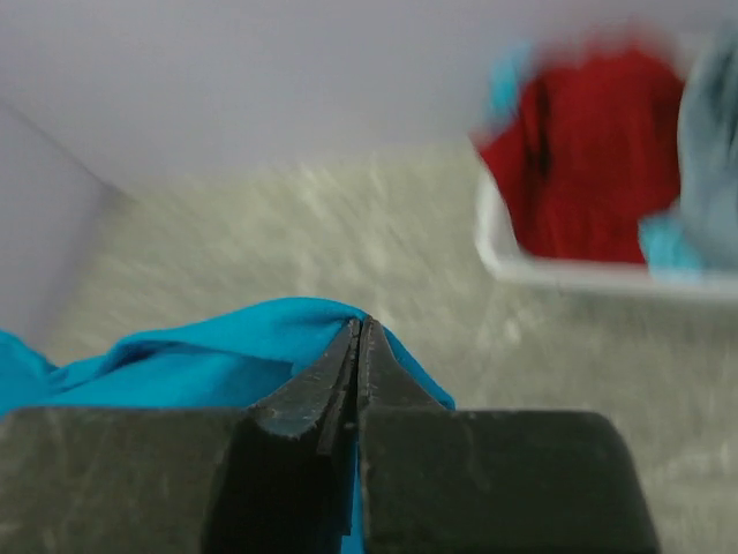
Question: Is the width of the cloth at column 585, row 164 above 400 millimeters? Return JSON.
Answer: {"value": false}

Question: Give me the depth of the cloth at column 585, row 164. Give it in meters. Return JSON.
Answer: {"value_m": 0.431}

